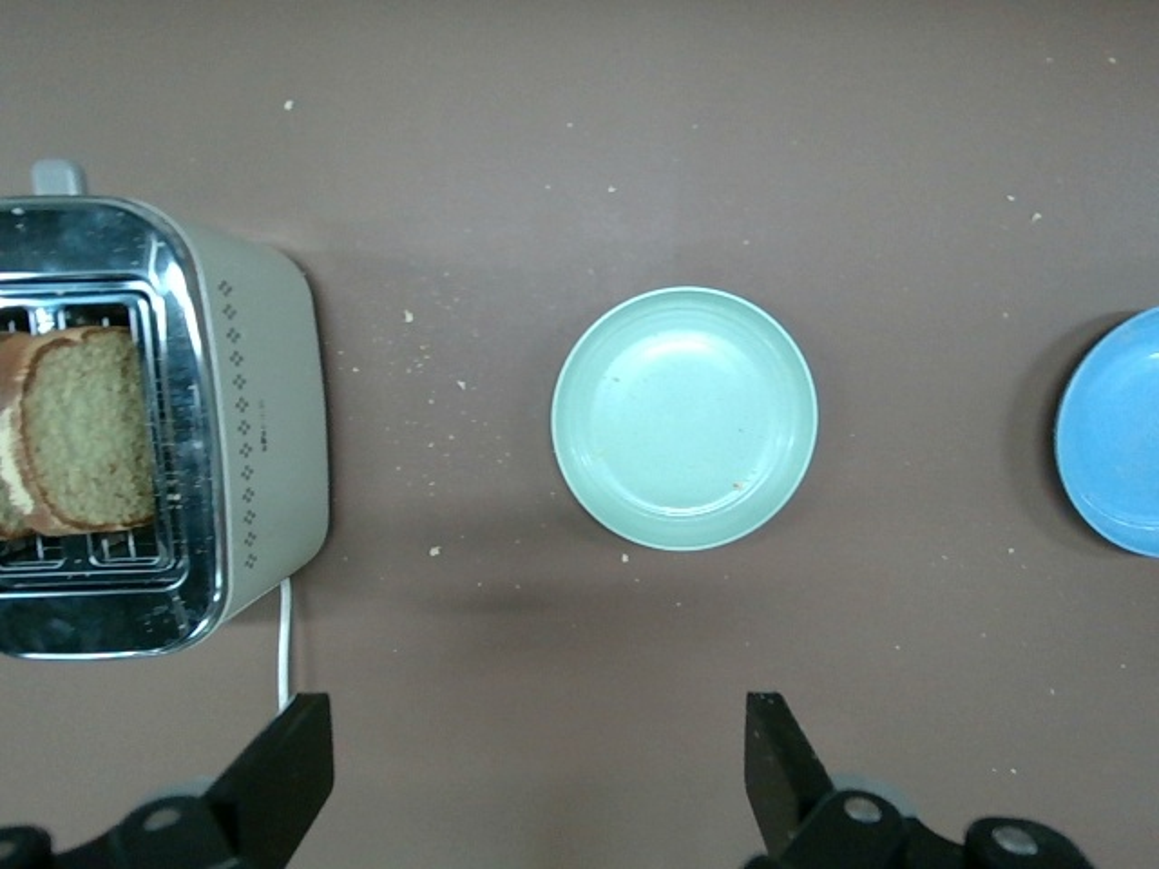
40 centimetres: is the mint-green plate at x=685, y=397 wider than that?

No

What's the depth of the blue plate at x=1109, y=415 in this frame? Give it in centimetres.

54.3 centimetres

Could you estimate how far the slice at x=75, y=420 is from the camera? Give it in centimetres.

34.7 centimetres

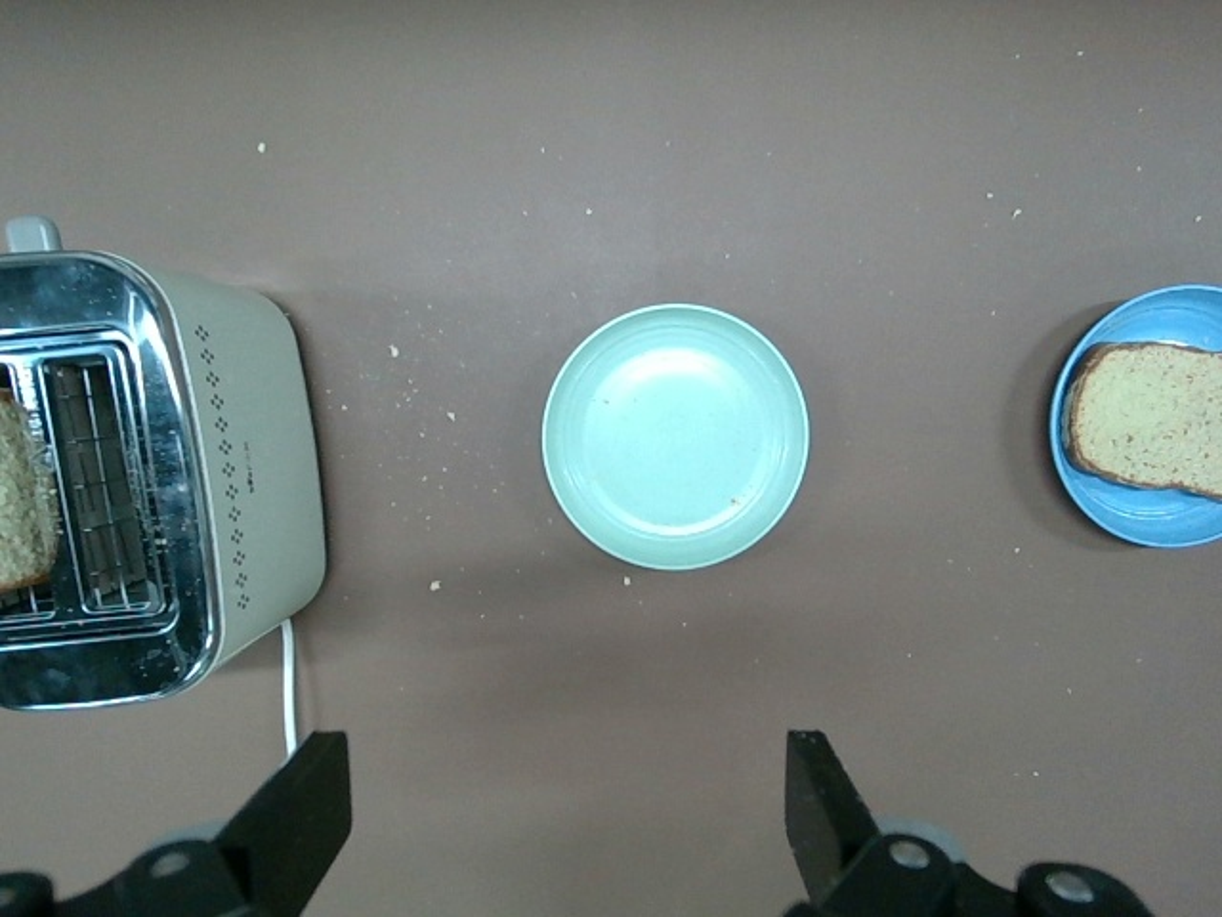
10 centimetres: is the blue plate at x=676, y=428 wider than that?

Yes

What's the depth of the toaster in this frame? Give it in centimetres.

38.5 centimetres

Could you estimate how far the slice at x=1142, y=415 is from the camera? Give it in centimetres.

54.9 centimetres

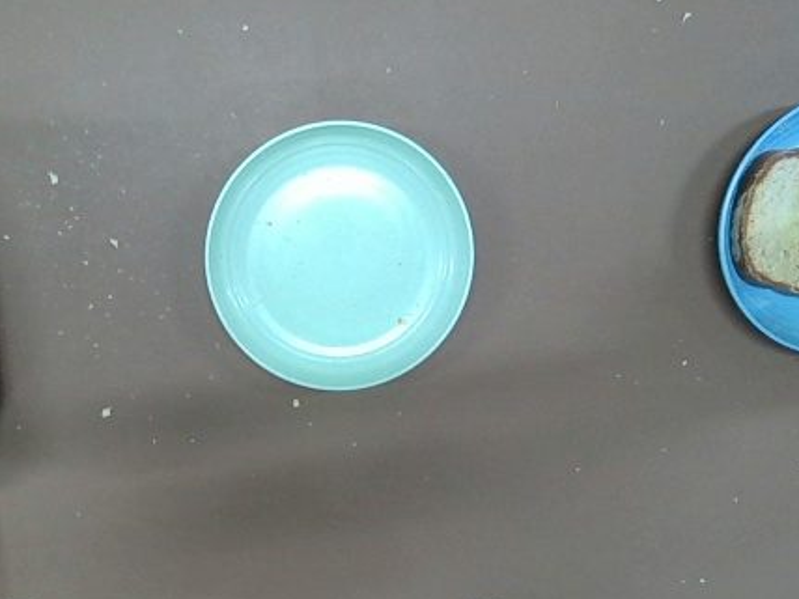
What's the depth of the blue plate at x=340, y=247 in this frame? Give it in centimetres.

55.0 centimetres

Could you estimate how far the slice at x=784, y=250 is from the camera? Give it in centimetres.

53.7 centimetres

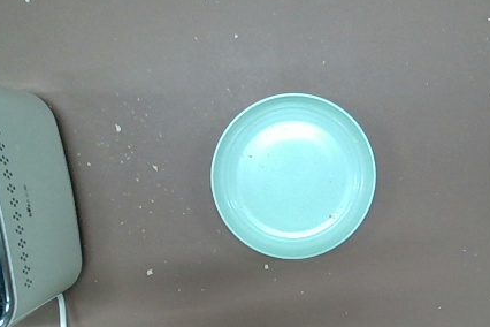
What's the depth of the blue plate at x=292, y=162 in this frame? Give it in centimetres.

55.1 centimetres

